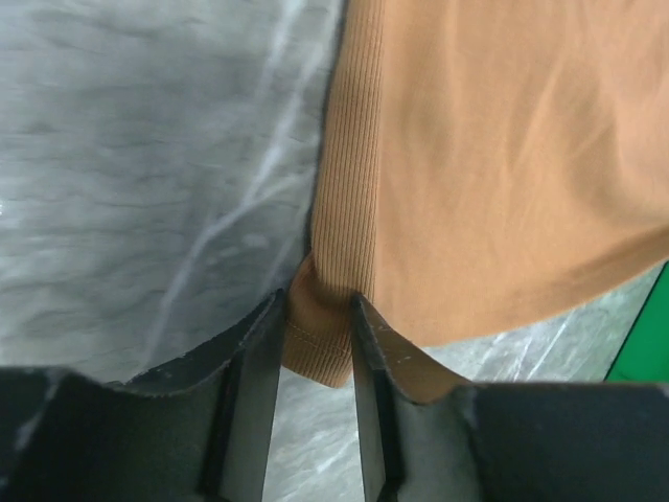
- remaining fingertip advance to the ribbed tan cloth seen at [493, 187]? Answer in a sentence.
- Depth-wise, along the approach, the ribbed tan cloth seen at [493, 187] lies in front of the fingers by 6.6 cm.
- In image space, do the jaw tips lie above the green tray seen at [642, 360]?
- Yes.
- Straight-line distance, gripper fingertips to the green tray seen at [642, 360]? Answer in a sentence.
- The distance separating the green tray seen at [642, 360] from the fingertips is 39.4 cm.
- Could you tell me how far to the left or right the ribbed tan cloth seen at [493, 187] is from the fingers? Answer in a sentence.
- Seen from the wrist camera, the ribbed tan cloth seen at [493, 187] is offset from the fingertips by 8.1 cm right.
